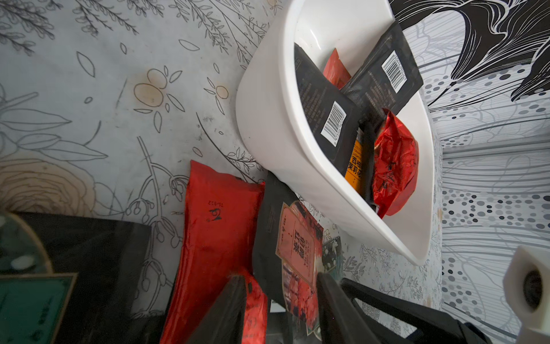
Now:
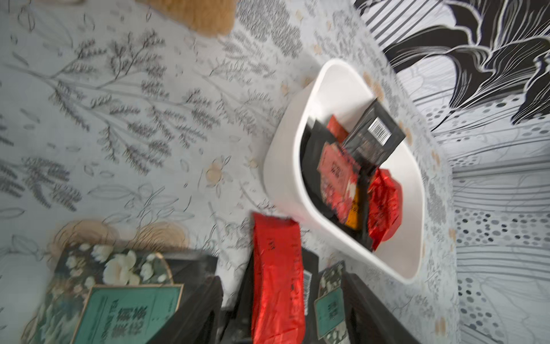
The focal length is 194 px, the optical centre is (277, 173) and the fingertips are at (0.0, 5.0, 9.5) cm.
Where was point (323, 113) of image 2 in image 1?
[321, 48]
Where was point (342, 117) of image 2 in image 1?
[347, 53]
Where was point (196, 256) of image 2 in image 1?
[109, 225]
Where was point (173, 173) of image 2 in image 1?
[59, 73]
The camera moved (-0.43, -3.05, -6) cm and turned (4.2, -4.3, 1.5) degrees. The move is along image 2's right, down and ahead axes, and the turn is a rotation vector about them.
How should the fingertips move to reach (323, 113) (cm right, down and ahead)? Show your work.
In image 1: (321, 48)
Lens distortion: small
With the camera's turn undone = (321, 48) rotated by (-4.2, 4.3, -1.5) degrees = (331, 64)
Parallax in y = 64 - 113 = -49 px
Pixels from centre = 64 - 173 = -109 px
Depth = (focal length * move down - pixels from centre * move ahead) / parallax = (194 * (-3.05) - (-109) * (-6)) / (-49) = (-591.7 - 654) / (-49) = -1245.7 / (-49) = 25.4 cm
Right of the camera ~ 6.0 cm
Down from the camera ~ -7.3 cm
Offset = (right, down, depth) - fingertips = (6.0, -7.3, 25.4) - (0.0, 5.0, 9.5) = (6.0, -12.3, 15.9) cm
Would the fingertips close on that exact spot? no
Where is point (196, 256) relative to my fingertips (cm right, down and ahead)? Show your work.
In image 1: (109, 225)
Lens distortion: small
With the camera's turn undone = (109, 225) rotated by (-4.2, 4.3, -1.5) degrees = (131, 241)
Parallax in x = 131 - 196 = -65 px
Pixels from centre = 131 - 277 = -146 px
Depth = (focal length * move right - pixels from centre * move ahead) / parallax = (194 * (-0.43) - (-146) * (-6)) / (-65) = (-83.42 - 876) / (-65) = -959.42 / (-65) = 14.8 cm
Right of the camera ~ -6.2 cm
Down from the camera ~ 6.0 cm
Offset = (right, down, depth) - fingertips = (-6.2, 6.0, 14.8) - (0.0, 5.0, 9.5) = (-6.2, 1.0, 5.3) cm
Would the fingertips close on that exact spot? no
